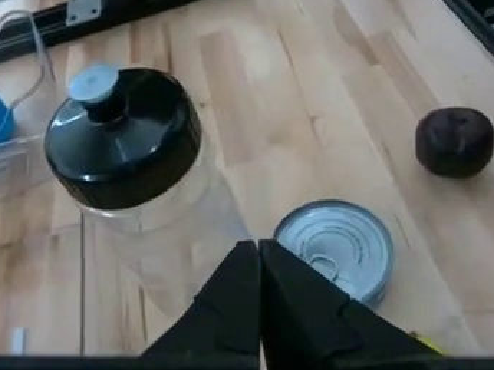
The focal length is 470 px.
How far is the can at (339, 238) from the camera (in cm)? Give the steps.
True size ≈ 8.1 cm
Endpoints: (298, 208), (390, 276)
Size in pixels = √((390 − 298)² + (276 − 208)²) = 114 px
Depth = focal length × true size / size in pixels = 470 × 8.1 / 114 = 33.4 cm
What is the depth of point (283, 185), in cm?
40.9
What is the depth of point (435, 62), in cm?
45.4
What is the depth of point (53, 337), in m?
0.370
